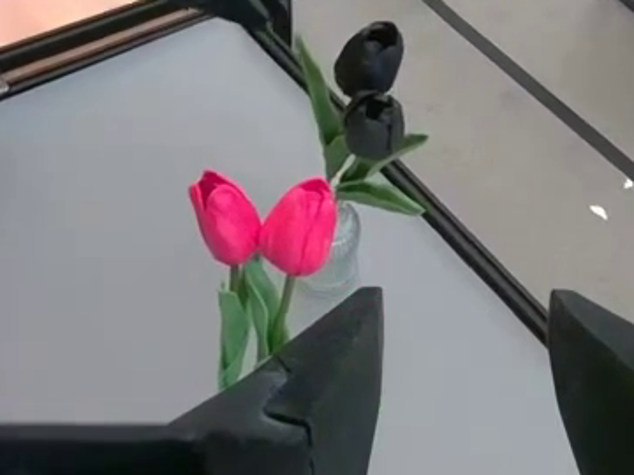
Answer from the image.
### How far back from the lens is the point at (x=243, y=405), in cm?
around 6.5 cm

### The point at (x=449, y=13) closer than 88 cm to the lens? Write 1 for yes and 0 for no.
0

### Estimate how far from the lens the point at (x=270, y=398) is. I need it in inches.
around 2.6 in

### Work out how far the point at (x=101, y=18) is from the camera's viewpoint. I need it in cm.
around 75.4 cm

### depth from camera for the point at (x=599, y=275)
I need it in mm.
around 1552 mm

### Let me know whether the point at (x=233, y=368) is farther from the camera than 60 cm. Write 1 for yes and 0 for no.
0

